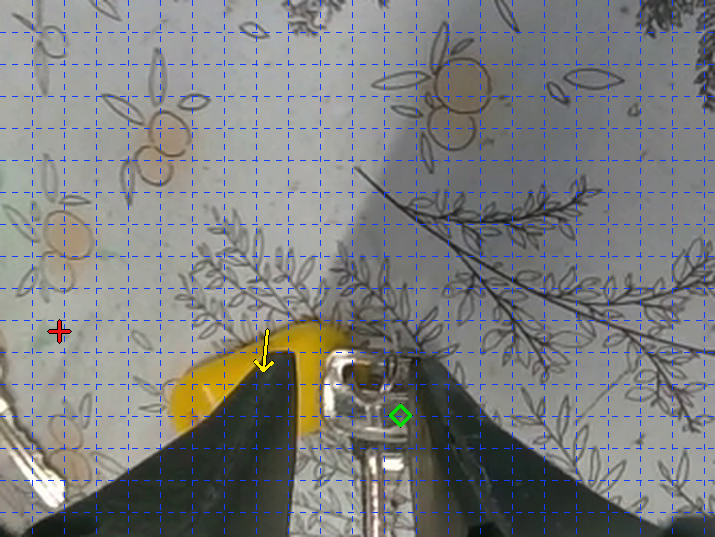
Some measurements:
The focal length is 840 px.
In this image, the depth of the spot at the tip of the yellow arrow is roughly 132 millimetres.
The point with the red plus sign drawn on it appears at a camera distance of 194 millimetres.
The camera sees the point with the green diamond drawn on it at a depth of 165 millimetres.
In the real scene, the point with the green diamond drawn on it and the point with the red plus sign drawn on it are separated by 84 millimetres, point to point.
